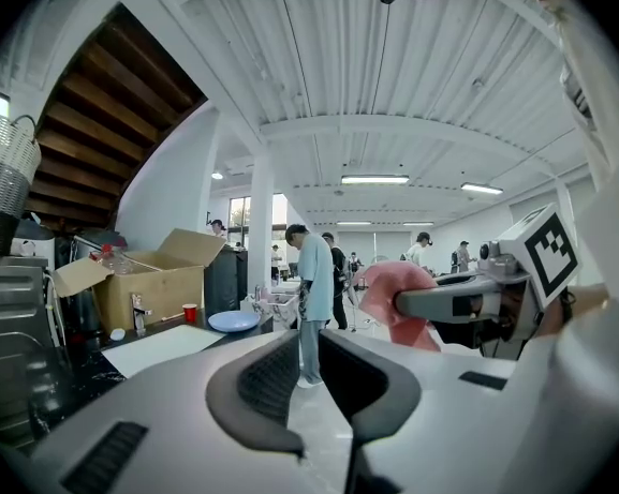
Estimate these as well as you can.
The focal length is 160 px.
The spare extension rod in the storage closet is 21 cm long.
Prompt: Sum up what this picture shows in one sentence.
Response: A wide-angle gripper view of a big white room with several people standing around, a dark counter holding a box and some dishes on the left, and another device gripping pink material on the right.

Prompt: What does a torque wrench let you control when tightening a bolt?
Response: The amount of torque applied

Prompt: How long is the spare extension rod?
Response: 21 cm

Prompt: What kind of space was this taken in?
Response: It's a large indoor workshop-like room with white walls and a white ribbed ceiling.

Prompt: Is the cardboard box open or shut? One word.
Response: Open

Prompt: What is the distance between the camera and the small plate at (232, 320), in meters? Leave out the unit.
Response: 0.75

